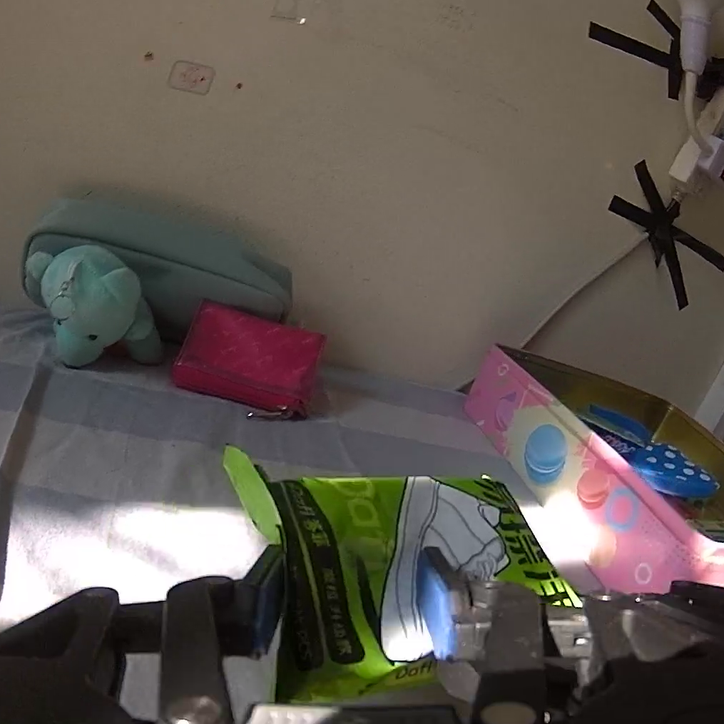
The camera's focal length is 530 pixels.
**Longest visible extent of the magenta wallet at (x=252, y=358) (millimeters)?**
92 millimeters

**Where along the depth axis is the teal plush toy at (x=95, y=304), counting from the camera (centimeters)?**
27.9 centimeters

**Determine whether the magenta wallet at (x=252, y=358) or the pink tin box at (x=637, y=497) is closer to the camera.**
the pink tin box

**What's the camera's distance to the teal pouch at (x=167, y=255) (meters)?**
0.335 meters

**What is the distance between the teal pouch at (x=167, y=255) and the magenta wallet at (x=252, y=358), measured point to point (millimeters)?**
96 millimeters

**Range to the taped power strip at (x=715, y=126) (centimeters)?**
36.4 centimeters

